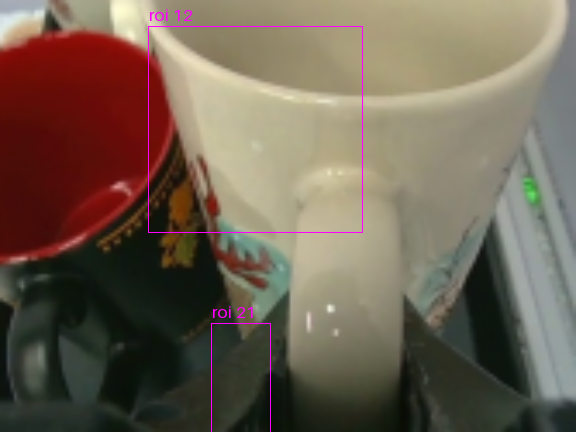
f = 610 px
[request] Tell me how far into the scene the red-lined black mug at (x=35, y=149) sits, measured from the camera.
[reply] Roughly 278 mm
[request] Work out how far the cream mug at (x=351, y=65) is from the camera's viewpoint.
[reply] Roughly 182 mm
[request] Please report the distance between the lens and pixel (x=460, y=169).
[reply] Roughly 117 mm
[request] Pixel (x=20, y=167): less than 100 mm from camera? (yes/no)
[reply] No
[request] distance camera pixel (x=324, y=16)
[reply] Roughly 175 mm
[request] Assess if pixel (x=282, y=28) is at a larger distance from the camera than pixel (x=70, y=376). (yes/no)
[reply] No
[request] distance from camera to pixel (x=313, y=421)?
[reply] Roughly 94 mm
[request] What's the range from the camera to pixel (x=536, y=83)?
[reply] Roughly 116 mm
